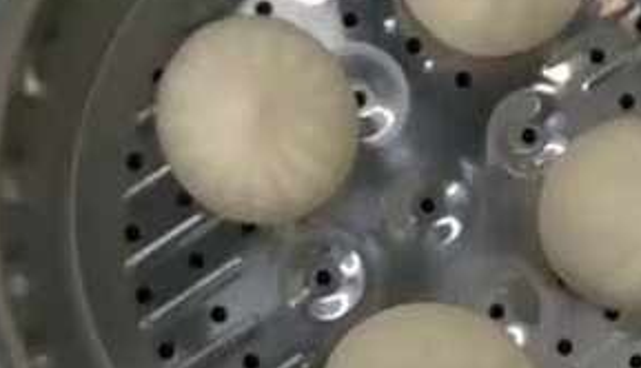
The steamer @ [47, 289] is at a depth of 27.3 centimeters.
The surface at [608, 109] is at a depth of 29.0 centimeters.
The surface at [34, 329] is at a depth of 24.6 centimeters.
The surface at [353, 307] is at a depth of 28.9 centimeters.
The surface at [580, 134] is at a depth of 29.1 centimeters.
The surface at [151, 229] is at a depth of 29.6 centimeters.
